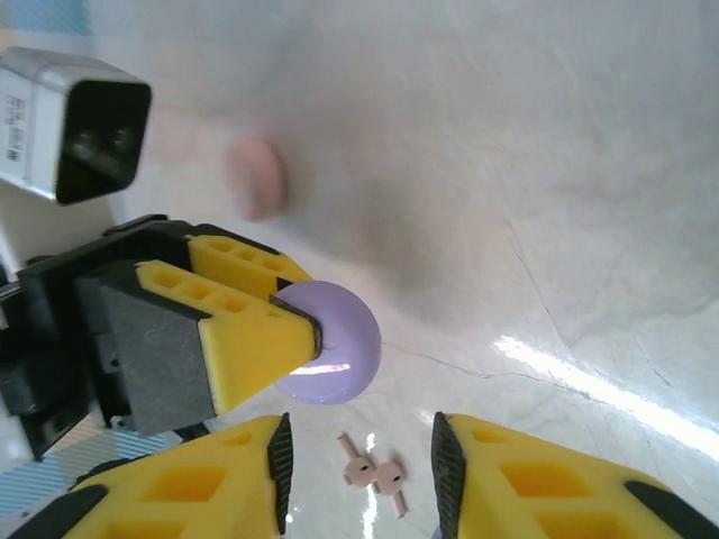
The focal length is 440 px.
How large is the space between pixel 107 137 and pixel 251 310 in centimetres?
7.9

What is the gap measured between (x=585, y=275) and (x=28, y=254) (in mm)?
183

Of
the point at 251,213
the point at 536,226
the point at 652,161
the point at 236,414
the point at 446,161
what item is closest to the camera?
the point at 652,161

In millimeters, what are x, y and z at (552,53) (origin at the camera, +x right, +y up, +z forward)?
(54, 60, 120)

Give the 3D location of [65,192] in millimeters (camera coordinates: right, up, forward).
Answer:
(-96, 26, 145)

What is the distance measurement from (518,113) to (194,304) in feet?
0.381

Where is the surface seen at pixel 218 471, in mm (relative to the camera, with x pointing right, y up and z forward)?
(-21, -31, 68)

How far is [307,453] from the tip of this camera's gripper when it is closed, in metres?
0.239

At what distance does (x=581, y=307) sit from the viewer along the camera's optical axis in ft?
0.427

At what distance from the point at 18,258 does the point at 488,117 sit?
0.164 metres

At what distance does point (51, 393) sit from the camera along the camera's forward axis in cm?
14.4

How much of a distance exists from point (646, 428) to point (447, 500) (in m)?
0.076

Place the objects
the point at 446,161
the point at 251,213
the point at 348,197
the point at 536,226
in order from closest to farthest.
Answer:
the point at 536,226
the point at 446,161
the point at 348,197
the point at 251,213

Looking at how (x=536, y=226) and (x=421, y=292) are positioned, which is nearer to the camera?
(x=536, y=226)

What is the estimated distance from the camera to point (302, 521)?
1.144 ft

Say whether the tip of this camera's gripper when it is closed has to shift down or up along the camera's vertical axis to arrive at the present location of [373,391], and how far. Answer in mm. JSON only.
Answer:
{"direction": "down", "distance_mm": 27}

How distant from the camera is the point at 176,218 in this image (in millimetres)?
428

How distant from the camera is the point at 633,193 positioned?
11.2 centimetres

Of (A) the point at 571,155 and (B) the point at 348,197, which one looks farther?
(B) the point at 348,197

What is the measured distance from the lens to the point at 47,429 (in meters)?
0.149

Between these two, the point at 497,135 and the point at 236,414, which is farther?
the point at 236,414

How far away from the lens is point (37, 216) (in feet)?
0.508

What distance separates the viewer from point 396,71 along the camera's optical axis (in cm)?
16.6

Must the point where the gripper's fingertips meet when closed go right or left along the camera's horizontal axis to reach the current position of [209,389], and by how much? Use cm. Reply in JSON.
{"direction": "left", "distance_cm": 4.8}

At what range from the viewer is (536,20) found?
0.121 metres

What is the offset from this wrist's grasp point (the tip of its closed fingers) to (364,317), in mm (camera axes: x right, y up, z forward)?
(2, 18, 66)
